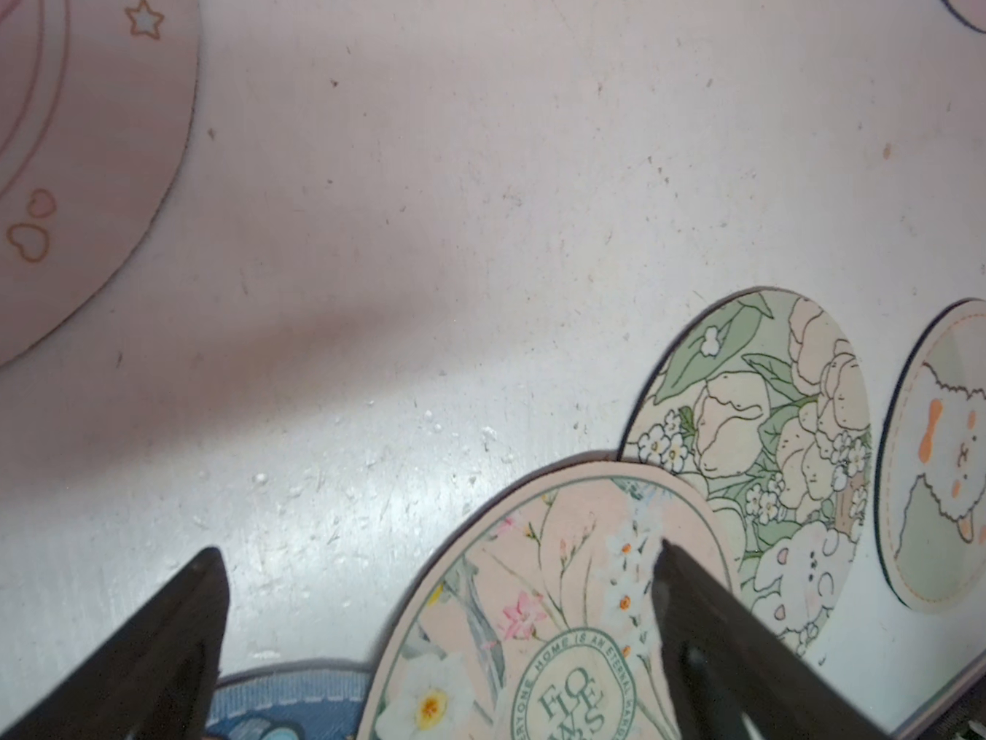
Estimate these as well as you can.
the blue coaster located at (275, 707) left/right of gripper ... left
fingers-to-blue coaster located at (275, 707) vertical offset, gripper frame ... down by 7.3 cm
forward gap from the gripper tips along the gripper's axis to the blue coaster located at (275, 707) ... 1.4 cm
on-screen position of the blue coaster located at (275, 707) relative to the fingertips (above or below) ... below
